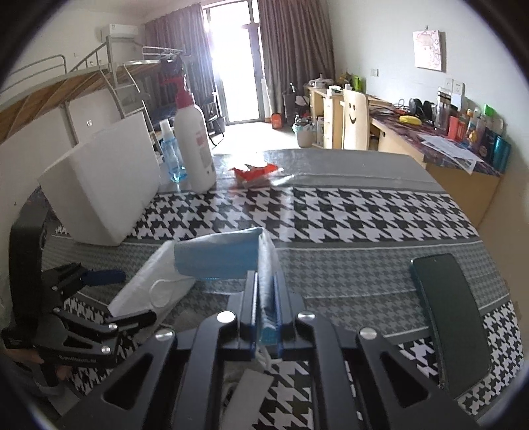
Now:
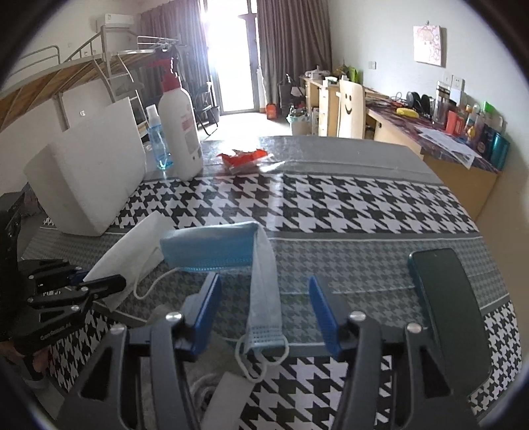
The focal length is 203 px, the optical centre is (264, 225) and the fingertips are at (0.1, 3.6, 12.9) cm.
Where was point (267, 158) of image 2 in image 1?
[278, 172]
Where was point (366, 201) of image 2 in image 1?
[371, 211]
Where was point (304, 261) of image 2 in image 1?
[315, 268]
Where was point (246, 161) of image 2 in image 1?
[258, 176]
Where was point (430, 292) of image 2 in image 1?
[430, 294]
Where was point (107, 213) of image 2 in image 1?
[124, 224]
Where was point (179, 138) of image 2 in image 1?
[194, 153]
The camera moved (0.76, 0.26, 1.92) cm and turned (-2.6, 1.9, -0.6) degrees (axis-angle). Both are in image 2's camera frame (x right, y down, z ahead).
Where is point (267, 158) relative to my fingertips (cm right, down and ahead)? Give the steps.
In image 1: (278, 172)
Lens distortion: small
Without the rotation = (278, 172) rotated by (2.6, -1.9, 0.6) degrees = (272, 162)
Parallax in x = 272 - 267 = 5 px, too small to triangulate
Depth: about 31.3 cm
Right of the camera: about 0.5 cm
Down from the camera: about -10.6 cm
Offset = (right, down, depth) - fingertips = (0.5, -10.6, 31.3) - (0.1, 3.6, 12.9) = (0.4, -14.2, 18.4) cm
Is that point where the fingertips would close? no
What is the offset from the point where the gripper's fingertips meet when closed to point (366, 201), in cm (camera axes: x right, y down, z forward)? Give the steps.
In image 1: (371, 211)
Lens distortion: too large to triangulate
Depth: about 24.1 cm
Right of the camera: about 13.4 cm
Down from the camera: about -3.2 cm
Offset = (right, down, depth) - fingertips = (13.4, -3.2, 24.1) - (0.1, 3.6, 12.9) = (13.3, -6.8, 11.2) cm
Is that point where the fingertips would close? no
